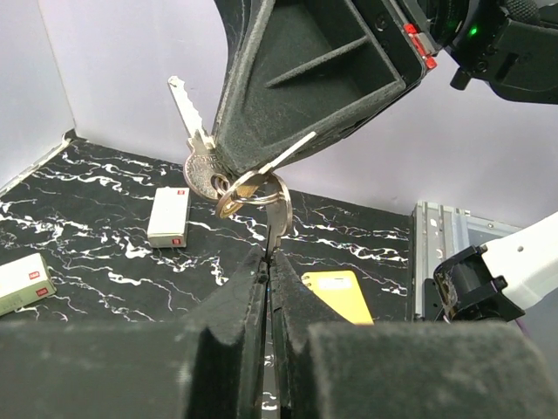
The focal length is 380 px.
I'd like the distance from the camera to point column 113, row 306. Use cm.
About 50.4 centimetres
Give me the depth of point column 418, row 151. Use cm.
About 64.9 centimetres
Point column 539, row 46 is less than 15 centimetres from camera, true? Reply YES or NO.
NO
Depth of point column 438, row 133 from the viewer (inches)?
About 24.4 inches
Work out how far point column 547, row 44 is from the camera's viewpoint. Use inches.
About 8.2 inches
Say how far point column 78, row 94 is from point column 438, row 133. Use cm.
About 70.6 centimetres
